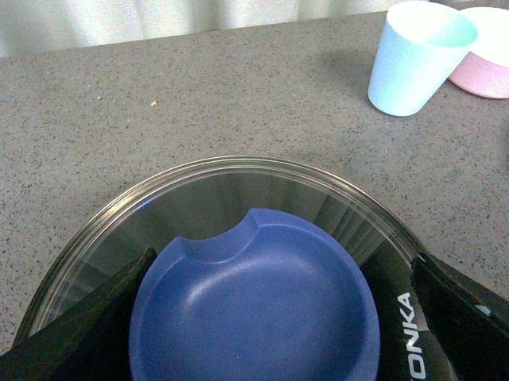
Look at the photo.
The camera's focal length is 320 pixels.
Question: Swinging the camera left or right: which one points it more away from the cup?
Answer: Left

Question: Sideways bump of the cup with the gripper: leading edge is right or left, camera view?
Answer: Right

